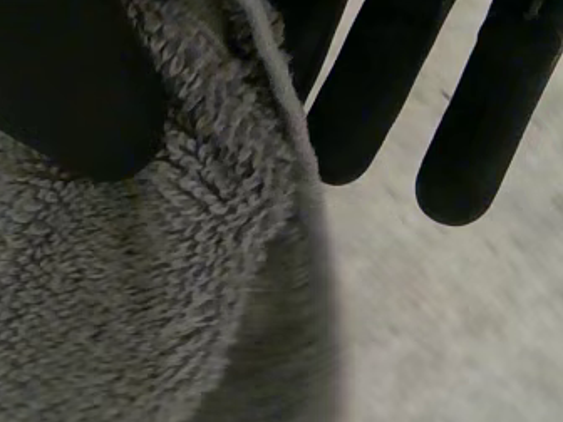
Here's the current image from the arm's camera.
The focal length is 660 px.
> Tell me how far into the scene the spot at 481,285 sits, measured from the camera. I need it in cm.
53.1 centimetres
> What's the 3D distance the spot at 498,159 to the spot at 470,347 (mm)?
424 millimetres
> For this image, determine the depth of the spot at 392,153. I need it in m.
0.571 metres
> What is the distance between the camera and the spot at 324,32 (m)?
0.150 metres
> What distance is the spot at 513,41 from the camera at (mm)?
128 millimetres
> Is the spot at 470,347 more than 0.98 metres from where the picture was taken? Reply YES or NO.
NO
